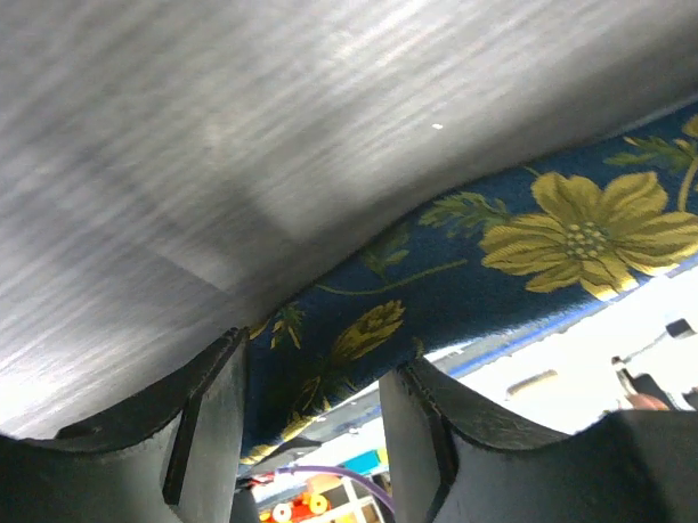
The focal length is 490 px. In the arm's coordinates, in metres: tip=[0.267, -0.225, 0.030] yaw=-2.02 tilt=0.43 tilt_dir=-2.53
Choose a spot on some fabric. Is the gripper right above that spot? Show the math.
Fabric: pixel (546, 238)
Where the gripper would land: (312, 335)
Offset right in the picture ≈ 0.060 m
Offset up in the picture ≈ 0.034 m
Picture right, in the arm's axes = (cos(yaw), sin(yaw)) = (cos(-2.02), sin(-2.02)) = (-0.434, -0.901)
Picture up, in the arm's axes = (-sin(yaw), cos(yaw)) = (0.901, -0.434)
Move = offset right × picture right + offset up × picture up = 0.060 × (-0.434, -0.901) + 0.034 × (0.901, -0.434) = (0.005, -0.069) m
Target = tip + move = (0.267, -0.225) + (0.005, -0.069) = (0.272, -0.294) m
Length of the move = √(0.005² + (-0.069)²) = 0.069 m
Lined up (within 0.02 m)? 0.069 ≥ 0.02, so no
